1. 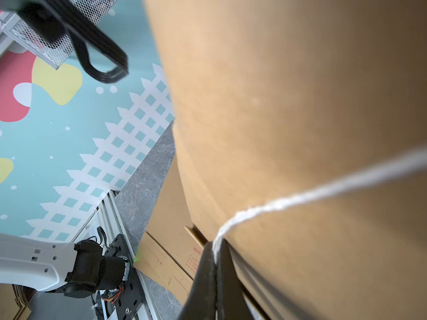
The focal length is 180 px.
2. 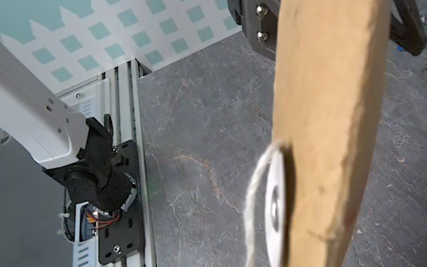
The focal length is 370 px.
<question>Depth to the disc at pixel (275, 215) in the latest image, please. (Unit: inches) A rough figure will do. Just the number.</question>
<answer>3</answer>
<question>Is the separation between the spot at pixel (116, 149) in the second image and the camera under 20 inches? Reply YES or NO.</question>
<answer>NO.</answer>
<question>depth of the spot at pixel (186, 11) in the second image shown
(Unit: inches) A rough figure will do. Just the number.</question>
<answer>30</answer>
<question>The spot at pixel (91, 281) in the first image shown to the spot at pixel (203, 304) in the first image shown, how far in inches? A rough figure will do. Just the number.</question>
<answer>16</answer>
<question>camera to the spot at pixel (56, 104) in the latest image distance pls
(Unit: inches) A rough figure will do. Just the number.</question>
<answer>19</answer>
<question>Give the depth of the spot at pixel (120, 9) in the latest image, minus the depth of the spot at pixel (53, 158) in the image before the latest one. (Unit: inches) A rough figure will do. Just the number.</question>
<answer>8</answer>
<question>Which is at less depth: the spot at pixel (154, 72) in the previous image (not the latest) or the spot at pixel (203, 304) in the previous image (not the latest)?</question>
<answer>spot at pixel (203, 304) in the previous image (not the latest)</answer>
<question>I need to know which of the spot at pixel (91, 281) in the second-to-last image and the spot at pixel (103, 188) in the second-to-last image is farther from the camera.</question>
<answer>spot at pixel (103, 188) in the second-to-last image</answer>
